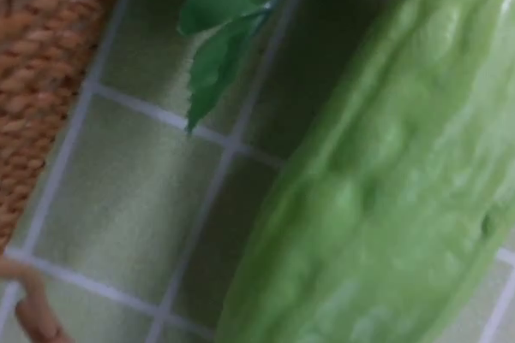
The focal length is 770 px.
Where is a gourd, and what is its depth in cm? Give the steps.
Location: (411, 185)
Endpoints: (316, 121), (503, 240)
Size in the image = sqrt((503 - 316)^2 + (240 - 121)^2) = 222 px
True size ≈ 4.5 cm
Depth = focal length * true size / size in the image = 770 * 4.5 / 222 = 15.6 cm
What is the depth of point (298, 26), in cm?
18.9
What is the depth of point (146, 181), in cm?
19.6
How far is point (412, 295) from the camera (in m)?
0.155
